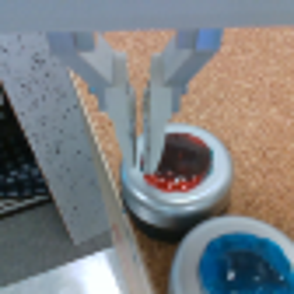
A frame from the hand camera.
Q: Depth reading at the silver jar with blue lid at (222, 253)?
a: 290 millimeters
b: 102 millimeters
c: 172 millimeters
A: c: 172 millimeters
